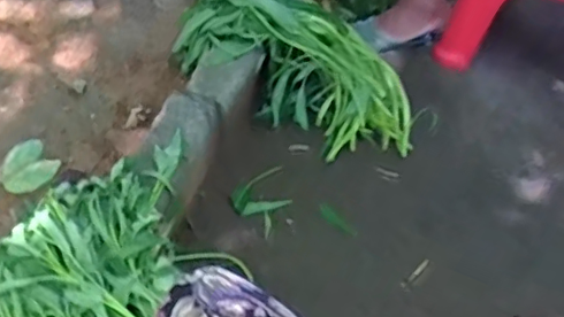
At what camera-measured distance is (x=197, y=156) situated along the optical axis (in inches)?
41.55

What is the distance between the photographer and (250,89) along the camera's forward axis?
116.6cm

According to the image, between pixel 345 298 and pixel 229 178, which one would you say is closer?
pixel 345 298

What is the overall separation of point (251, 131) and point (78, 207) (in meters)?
0.388

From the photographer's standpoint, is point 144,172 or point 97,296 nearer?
point 97,296

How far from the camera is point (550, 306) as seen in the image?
1.024 m

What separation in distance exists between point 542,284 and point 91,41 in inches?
35.47

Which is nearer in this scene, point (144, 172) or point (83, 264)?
point (83, 264)

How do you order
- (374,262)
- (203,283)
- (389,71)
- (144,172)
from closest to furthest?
(203,283) < (144,172) < (374,262) < (389,71)

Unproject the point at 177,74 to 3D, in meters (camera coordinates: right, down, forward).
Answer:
(-0.191, -0.155, 1.221)

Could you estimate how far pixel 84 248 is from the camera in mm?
780

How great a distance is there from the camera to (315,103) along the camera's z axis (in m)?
1.243

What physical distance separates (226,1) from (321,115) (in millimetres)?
267

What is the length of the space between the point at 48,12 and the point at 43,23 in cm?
3.3

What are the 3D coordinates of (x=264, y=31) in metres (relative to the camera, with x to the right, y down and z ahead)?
(-0.031, -0.217, 1.141)

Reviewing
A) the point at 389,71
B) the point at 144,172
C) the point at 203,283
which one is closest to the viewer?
the point at 203,283

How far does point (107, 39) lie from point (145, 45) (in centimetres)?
7.7

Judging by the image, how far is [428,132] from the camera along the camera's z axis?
1.228m

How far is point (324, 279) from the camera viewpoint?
102.0cm

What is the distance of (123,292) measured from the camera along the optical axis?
0.734m

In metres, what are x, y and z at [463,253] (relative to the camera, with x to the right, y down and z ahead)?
(0.285, 0.149, 1.073)

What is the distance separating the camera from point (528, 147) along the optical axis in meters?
1.264

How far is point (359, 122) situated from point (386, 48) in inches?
9.41
